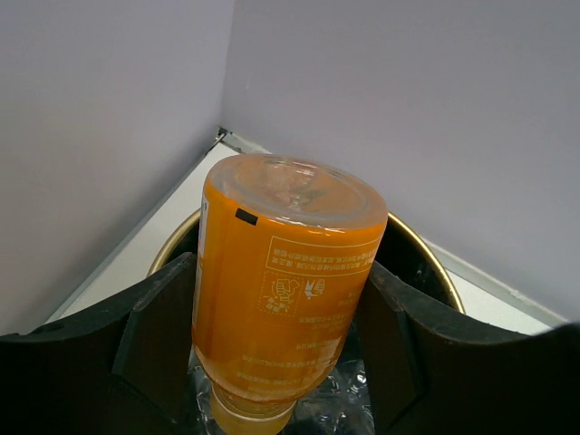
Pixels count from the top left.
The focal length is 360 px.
Input: between pixel (230, 285) and pixel (241, 161) which is further from camera
Output: Pixel (241, 161).
Input: Pick the farther one: pixel (306, 99) or the orange-filled bottle @ (281, 290).
Output: Pixel (306, 99).
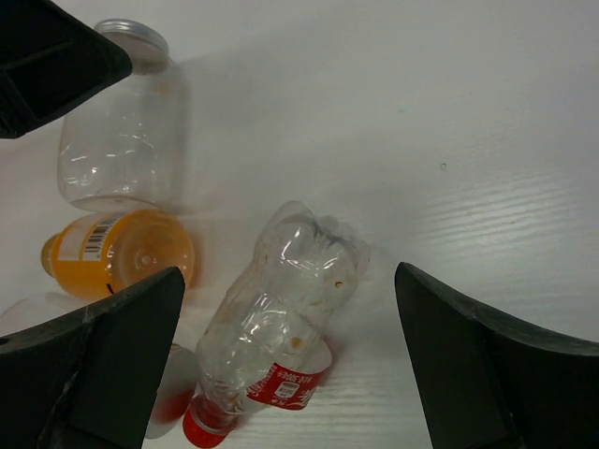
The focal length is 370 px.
Input: between pixel (14, 201) and pixel (545, 325) which is further from camera
Output: Pixel (14, 201).
Input: Pick the farther one: the crushed red-label bottle @ (282, 338) or pixel (170, 115).
Output: Pixel (170, 115).
